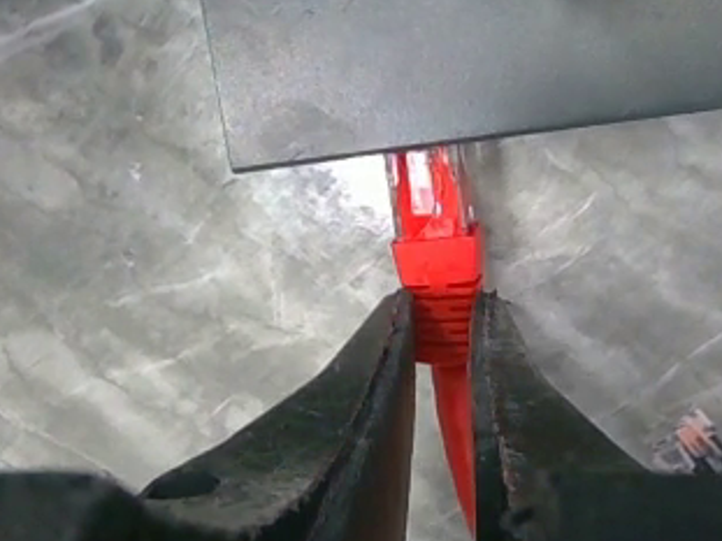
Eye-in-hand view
measured depth of the spot at pixel (330,293): 0.17m
the spot at pixel (203,333) depth value: 0.17m
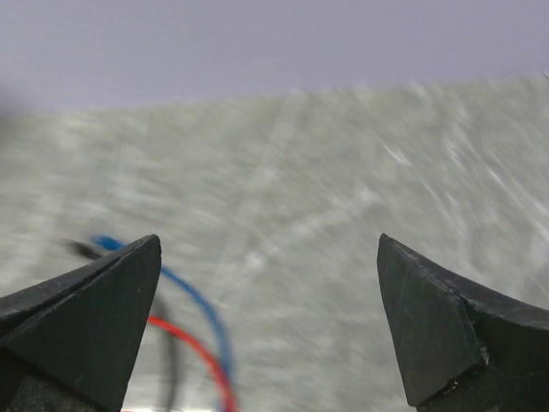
measured depth of the spot at pixel (497,219): 0.37m
the spot at pixel (222,257) depth value: 0.39m
